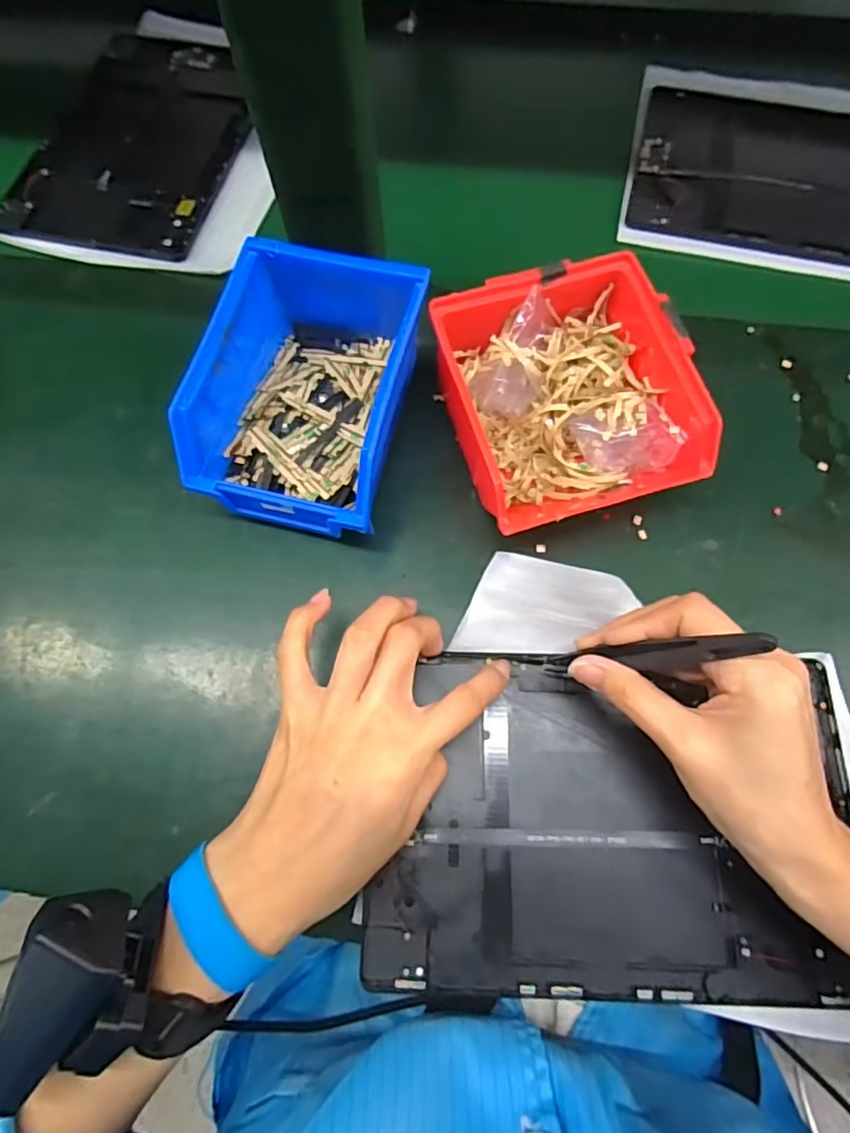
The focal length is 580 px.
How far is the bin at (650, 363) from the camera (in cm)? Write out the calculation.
Edges: (449, 418), (694, 346)
Actual size ≈ 14.6 cm
Size in the image = √((694 - 449)² + (418 - 346)²) = 255 px
Depth = focal length · actual size / size in the image = 580 · 14.6 / 255 = 33.2 cm
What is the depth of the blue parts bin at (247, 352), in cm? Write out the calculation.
Edges: (325, 251), (254, 519)
Actual size ≈ 15.9 cm
Size in the image = √((325 - 254)² + (519 - 251)²) = 277 px
Depth = focal length · actual size / size in the image = 580 · 15.9 / 277 = 33.3 cm
